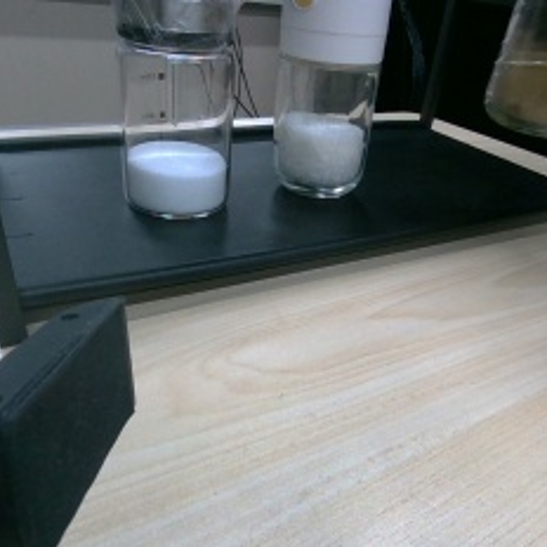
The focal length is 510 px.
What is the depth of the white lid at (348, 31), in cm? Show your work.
Real size: about 5.6 cm
Endpoints: (281, 31), (385, 31)
Apparent size = 385 - 281 = 104 px
Depth = focal length * real size / apparent size = 510 * 5.6 / 104 = 27.5 cm
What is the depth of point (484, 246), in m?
0.315
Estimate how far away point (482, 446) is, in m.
0.174
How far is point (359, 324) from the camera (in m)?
0.229
